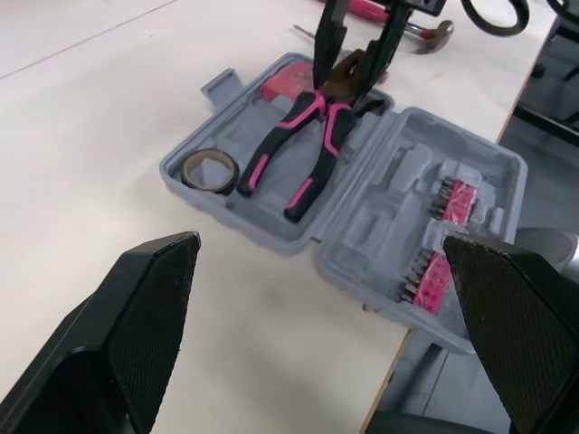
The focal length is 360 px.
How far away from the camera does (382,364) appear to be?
0.689ft

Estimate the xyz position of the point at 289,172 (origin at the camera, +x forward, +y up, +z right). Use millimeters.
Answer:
(280, 34, 0)

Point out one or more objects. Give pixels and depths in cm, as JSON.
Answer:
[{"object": "hammer", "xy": [432, 31], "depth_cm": 42.7}, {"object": "tape roll", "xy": [205, 170], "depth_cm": 26.6}]

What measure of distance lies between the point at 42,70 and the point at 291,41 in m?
0.25

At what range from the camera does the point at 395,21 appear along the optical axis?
10.27 inches

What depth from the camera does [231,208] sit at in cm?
25.1

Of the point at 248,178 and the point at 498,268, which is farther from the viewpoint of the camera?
the point at 248,178

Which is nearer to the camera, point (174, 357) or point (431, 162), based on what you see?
point (174, 357)

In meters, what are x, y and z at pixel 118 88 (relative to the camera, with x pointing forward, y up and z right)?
(0.321, 0.117, -0.157)

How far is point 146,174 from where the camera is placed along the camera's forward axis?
10.45 inches

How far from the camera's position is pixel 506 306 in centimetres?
7.3

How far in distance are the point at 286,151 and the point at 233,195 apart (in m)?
0.06

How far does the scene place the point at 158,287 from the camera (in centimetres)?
7.3

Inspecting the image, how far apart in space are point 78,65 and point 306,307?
0.31 m

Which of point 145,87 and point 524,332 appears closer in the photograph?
point 524,332

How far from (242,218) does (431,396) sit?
969 millimetres

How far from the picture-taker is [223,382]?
0.633ft

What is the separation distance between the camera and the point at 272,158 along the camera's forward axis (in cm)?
28.6
